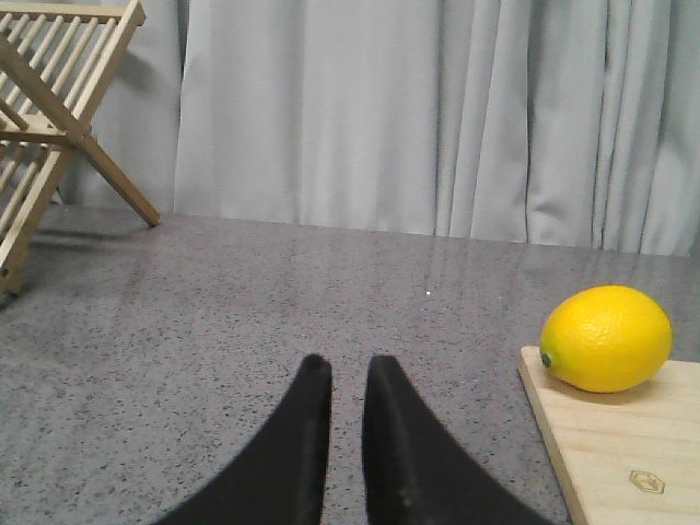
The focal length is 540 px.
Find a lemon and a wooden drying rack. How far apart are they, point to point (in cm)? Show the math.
Lemon: pixel (607, 338), depth: about 33.4 cm
Wooden drying rack: pixel (55, 121), depth: about 50.8 cm
Difference in the image plane: about 46.6 cm
Depth difference = 50.8 - 33.4 = 17.4 cm
Distance = sqrt(difference in the image plane^2 + depth difference^2) = sqrt(46.6^2 + 17.4^2) = 49.7 cm
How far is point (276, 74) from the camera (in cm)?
69.3
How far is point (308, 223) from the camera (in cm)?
75.7
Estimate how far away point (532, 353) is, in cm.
40.3
